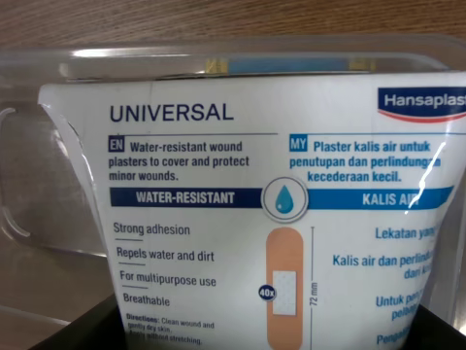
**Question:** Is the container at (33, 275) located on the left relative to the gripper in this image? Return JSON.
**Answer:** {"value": true}

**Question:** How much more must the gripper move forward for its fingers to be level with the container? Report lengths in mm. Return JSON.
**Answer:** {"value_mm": 124}

